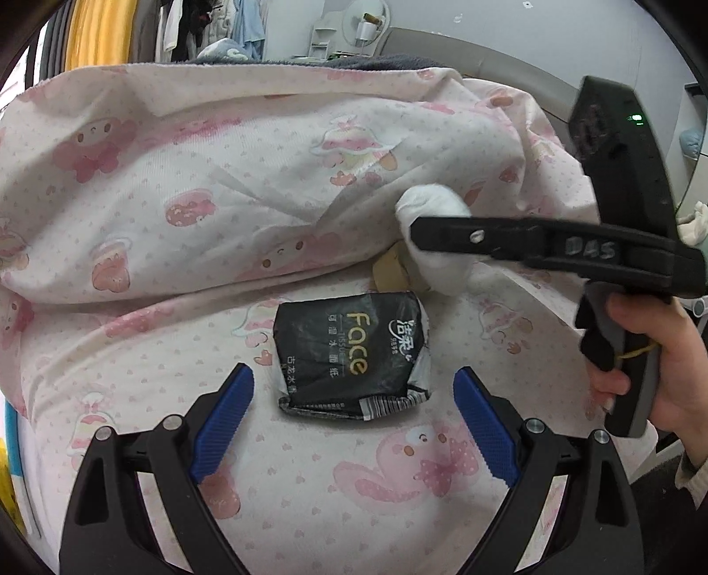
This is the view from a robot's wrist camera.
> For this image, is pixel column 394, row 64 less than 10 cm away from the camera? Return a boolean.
false
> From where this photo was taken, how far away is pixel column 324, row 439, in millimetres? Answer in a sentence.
The z-distance from the camera to pixel column 324, row 439 is 111 mm.
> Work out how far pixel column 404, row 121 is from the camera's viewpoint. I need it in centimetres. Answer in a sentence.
From where the picture was taken, pixel column 404, row 121 is about 16.9 cm away.
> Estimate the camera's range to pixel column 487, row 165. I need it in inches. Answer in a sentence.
Pixel column 487, row 165 has a depth from the camera of 7.7 in.
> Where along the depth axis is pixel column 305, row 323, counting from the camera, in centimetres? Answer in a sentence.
Measured from the camera, pixel column 305, row 323 is 12.9 cm away.
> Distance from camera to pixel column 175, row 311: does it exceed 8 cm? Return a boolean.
true
